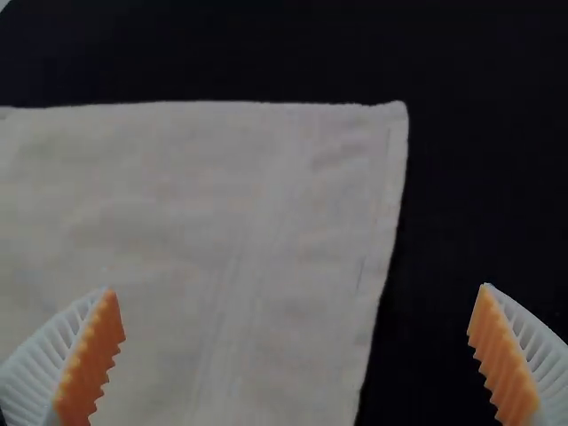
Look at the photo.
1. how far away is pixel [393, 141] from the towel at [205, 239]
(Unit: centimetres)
14.0 cm.
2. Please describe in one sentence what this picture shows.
A whitish cloth lies flat on a black surface, with the white and orange ribbed fingers of a gripper visible at the lower left and lower right.
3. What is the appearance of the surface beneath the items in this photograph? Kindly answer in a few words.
A plain black surface
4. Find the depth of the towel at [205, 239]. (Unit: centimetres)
30.8 cm.
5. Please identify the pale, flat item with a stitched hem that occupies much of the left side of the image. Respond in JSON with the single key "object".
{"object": "cloth"}
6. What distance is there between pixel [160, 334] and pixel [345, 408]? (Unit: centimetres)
11.8 cm.
